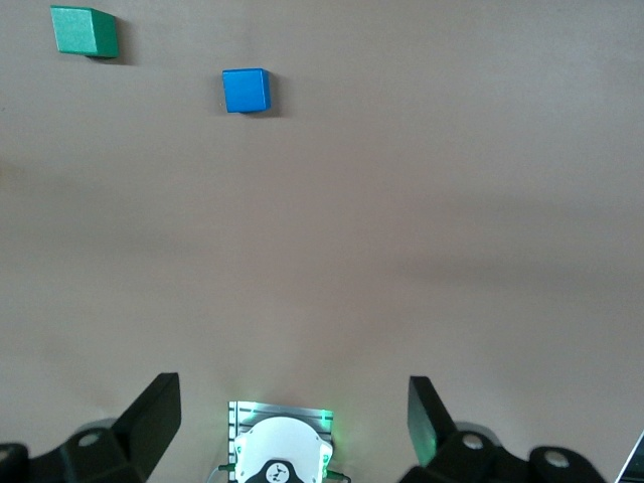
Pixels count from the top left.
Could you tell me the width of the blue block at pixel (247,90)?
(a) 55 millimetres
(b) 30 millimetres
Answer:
(a) 55 millimetres
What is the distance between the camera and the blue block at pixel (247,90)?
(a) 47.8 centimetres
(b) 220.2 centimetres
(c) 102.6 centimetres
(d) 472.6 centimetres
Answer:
(a) 47.8 centimetres
